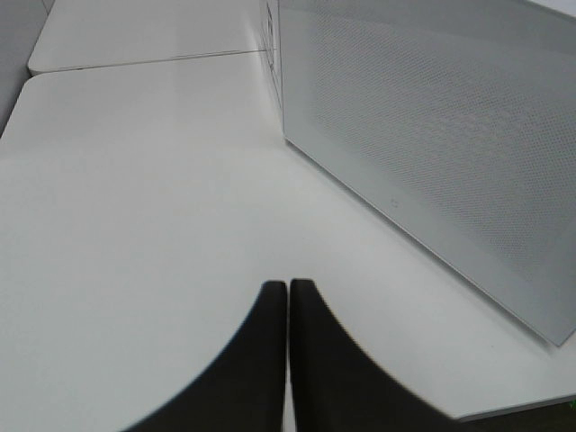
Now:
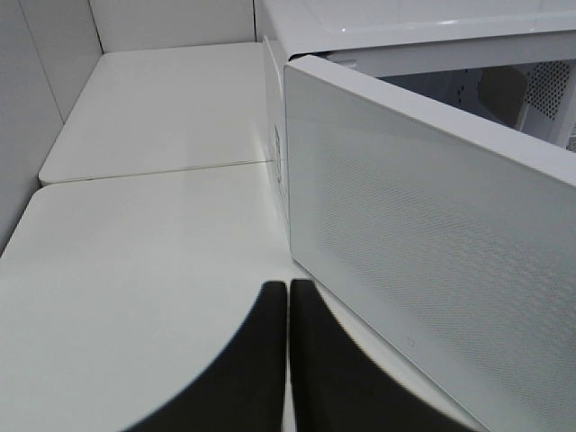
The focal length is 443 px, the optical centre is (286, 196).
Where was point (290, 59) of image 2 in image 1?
out of view
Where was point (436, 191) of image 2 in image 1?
[425, 42]
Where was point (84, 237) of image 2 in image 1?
[79, 122]
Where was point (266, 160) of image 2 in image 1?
[259, 50]
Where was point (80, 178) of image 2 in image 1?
[70, 68]
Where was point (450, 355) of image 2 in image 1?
[430, 212]
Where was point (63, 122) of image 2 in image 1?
[47, 12]
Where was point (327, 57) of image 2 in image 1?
out of view
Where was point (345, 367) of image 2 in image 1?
on the gripper
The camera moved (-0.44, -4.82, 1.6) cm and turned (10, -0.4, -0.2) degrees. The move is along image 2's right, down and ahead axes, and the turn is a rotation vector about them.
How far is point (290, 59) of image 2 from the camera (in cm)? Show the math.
In image 1: out of view, so can't triangulate
Estimated depth ≈ 40.9 cm
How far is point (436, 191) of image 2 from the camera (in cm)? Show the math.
In image 1: (425, 42)
Lens distortion: small
Without the rotation = (425, 42) rotated by (-10, 0.4, 0.2) degrees = (423, 125)
Disparity in y = 125 − 191 = -66 px
Pixels from centre = 125 − 196 = -71 px
Depth = (focal length × move down − pixels from centre × move ahead) ÷ disparity = (443 × (-4.82) − (-71) × 1.6) ÷ (-66) = (-2135.26 − (-113.6)) ÷ (-66) = -2021.66 ÷ (-66) = 30.6 cm
